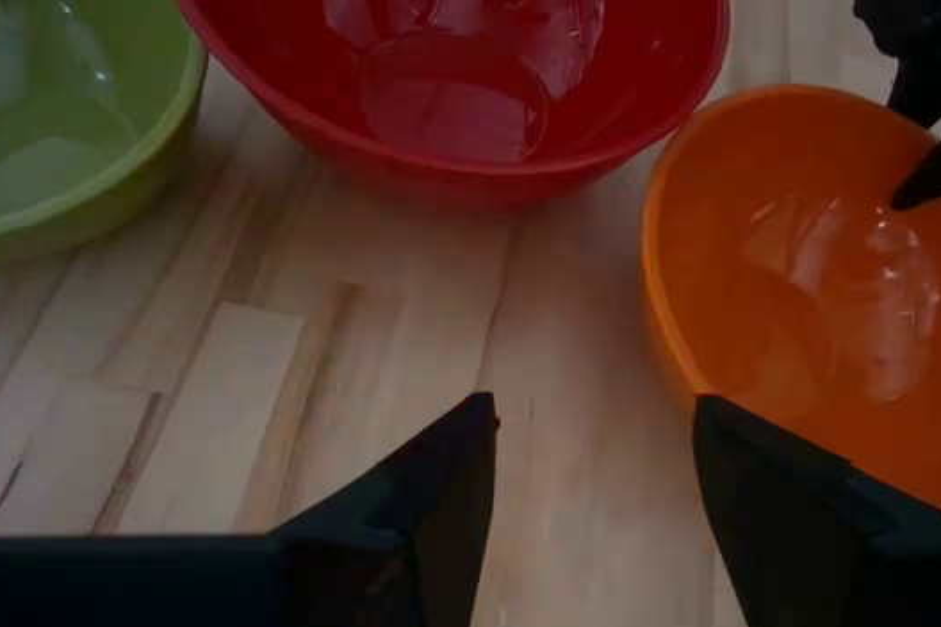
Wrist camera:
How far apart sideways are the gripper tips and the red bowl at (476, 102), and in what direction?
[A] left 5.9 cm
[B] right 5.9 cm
[A]
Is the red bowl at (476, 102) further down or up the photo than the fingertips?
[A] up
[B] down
[A]
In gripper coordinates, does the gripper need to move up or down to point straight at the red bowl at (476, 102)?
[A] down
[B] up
[B]
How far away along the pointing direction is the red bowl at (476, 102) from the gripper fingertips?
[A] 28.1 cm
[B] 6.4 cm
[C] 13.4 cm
[A]
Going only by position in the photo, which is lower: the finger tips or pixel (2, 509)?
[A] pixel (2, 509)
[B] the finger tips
[A]
